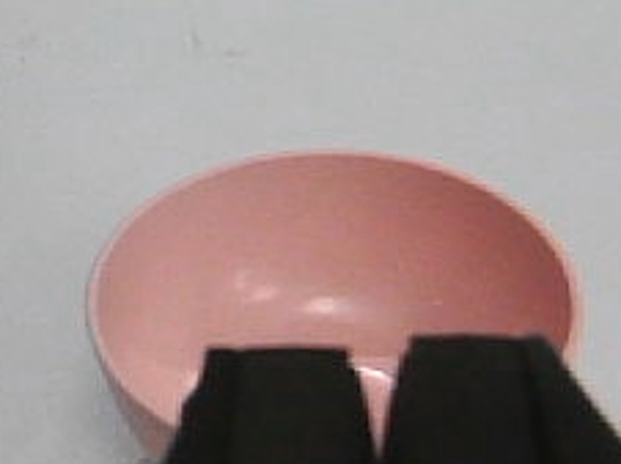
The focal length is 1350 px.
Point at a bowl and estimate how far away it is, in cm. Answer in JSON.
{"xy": [331, 275], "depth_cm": 42.4}
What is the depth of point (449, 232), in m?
0.411
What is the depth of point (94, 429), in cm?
39.6
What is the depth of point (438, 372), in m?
0.104
